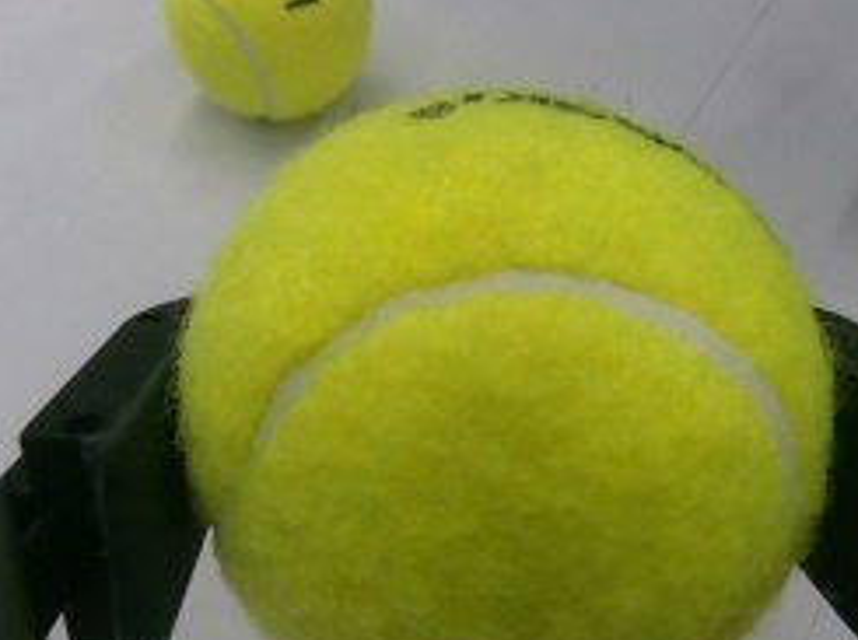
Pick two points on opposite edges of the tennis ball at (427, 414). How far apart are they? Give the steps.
Actual size ~ 6.8 cm
Edges: (180, 414), (828, 414)
Size in the image = 828 - 180 = 648 px
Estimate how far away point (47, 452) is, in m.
0.08
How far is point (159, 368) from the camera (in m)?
0.09
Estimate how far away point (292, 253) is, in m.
0.07
